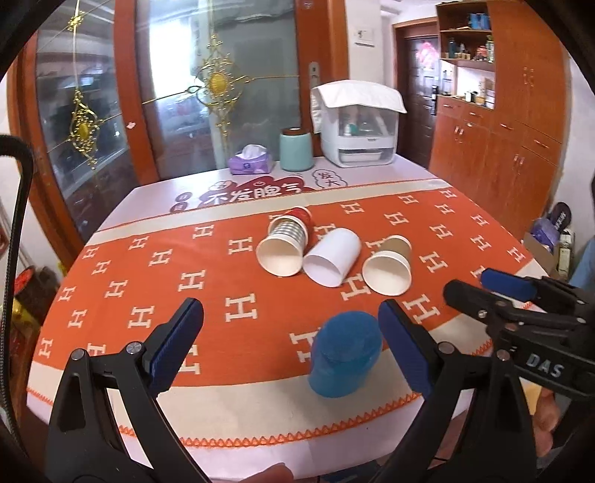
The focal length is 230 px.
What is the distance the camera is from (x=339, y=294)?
32.7 centimetres

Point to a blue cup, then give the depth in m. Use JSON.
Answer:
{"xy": [344, 357], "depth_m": 0.159}

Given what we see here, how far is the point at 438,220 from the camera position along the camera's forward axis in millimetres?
463

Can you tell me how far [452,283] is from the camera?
11.9 centimetres

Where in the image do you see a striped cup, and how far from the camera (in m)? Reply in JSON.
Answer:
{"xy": [283, 249], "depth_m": 0.348}

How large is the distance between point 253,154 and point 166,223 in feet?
1.198

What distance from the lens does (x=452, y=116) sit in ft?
5.083

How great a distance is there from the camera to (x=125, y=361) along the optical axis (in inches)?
2.28

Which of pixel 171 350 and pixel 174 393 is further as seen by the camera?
pixel 174 393

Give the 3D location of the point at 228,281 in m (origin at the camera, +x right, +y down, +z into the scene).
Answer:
(-0.102, 0.078, 0.357)

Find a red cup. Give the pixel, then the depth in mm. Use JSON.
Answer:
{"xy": [300, 216], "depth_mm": 400}

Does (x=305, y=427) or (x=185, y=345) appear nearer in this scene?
(x=185, y=345)

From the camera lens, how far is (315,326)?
28.6 cm

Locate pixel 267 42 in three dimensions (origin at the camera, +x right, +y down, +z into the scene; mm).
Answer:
(-87, -682, 599)

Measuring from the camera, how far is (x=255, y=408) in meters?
0.197

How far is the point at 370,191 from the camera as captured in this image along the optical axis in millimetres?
589

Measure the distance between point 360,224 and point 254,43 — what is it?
720mm

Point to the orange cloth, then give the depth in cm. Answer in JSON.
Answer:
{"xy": [112, 297], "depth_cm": 32.0}

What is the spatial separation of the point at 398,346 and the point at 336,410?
176 mm

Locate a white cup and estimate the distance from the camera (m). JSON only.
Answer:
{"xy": [333, 256], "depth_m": 0.316}

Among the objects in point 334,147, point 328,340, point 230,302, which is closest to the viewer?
point 328,340

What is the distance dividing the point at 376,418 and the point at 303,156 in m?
0.694

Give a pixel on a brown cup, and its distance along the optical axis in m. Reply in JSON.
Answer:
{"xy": [389, 266], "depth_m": 0.309}
